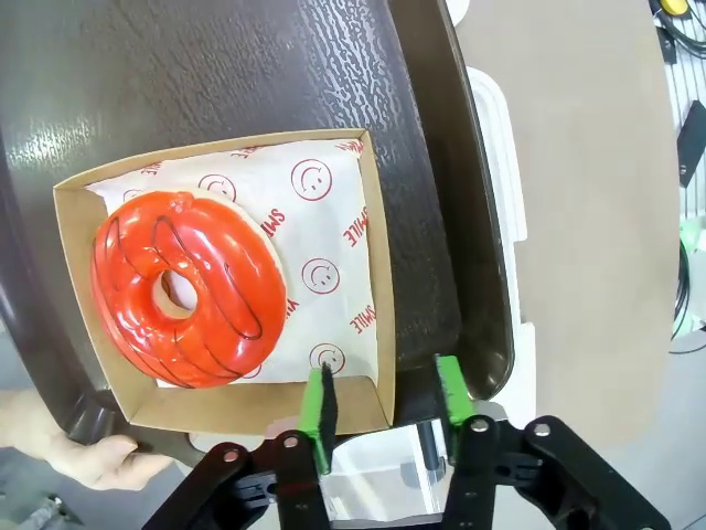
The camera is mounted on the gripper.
Q1. I'd like the distance from the camera to pixel 386,434. No need to be exact.
A1. 0.48 m

Q2. How far is pixel 222,179 located from pixel 386,434? No need to be exact.
A2. 0.42 m

Q3. Estimate the distance from the camera to pixel 222,179. No need to be exact.
A3. 0.15 m

